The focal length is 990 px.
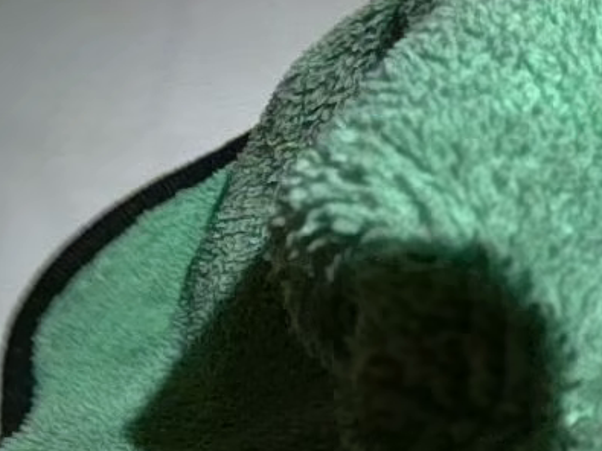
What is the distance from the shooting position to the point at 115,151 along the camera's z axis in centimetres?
39.4

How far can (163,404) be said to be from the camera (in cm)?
13.5

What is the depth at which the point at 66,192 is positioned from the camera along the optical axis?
38.6cm

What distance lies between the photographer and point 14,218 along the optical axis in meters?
0.380

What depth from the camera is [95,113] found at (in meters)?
0.398

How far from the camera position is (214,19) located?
419mm
